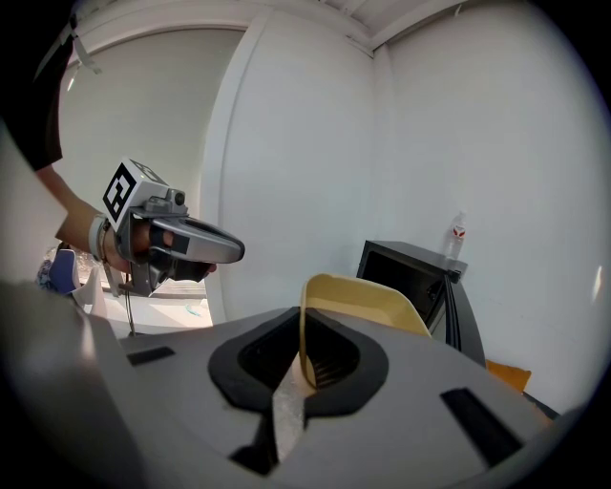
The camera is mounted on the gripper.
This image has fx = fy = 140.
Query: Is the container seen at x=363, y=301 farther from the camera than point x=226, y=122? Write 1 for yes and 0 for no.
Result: 0
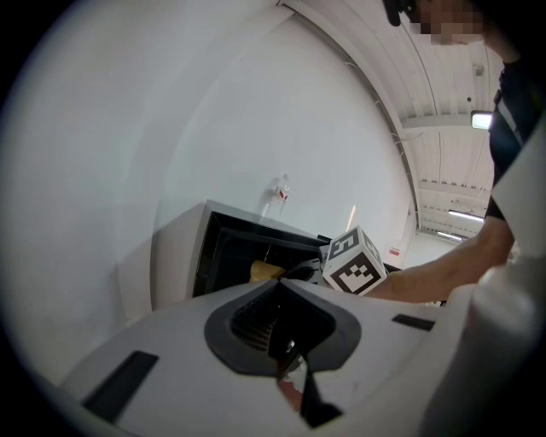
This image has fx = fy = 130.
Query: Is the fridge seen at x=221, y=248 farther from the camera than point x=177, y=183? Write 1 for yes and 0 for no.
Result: 0
